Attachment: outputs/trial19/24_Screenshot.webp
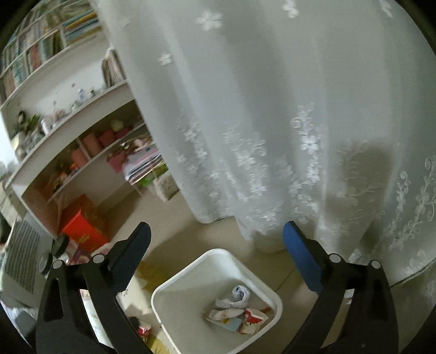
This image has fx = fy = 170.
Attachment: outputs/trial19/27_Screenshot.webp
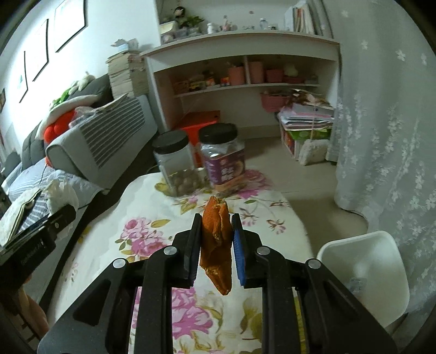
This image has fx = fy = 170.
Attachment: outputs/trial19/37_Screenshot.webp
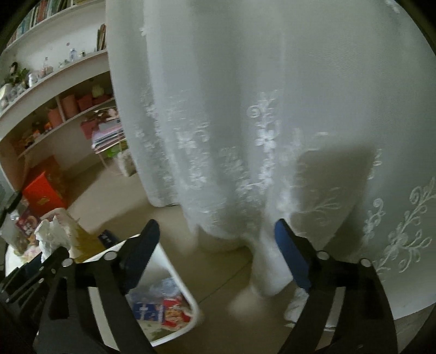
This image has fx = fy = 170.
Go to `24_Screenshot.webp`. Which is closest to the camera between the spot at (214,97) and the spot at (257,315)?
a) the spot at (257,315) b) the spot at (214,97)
b) the spot at (214,97)
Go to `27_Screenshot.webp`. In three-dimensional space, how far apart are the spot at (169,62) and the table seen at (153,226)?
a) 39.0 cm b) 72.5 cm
b) 72.5 cm
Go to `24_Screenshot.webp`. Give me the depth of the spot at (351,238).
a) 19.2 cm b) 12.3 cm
a) 19.2 cm
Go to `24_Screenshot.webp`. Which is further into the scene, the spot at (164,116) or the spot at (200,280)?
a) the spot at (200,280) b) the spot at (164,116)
b) the spot at (164,116)
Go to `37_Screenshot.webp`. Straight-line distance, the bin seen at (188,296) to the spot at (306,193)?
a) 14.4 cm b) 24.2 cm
b) 24.2 cm
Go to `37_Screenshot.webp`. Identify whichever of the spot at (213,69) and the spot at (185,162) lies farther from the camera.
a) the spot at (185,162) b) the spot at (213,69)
a) the spot at (185,162)
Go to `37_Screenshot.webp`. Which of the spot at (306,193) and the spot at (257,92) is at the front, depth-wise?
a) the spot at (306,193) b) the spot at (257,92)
a) the spot at (306,193)
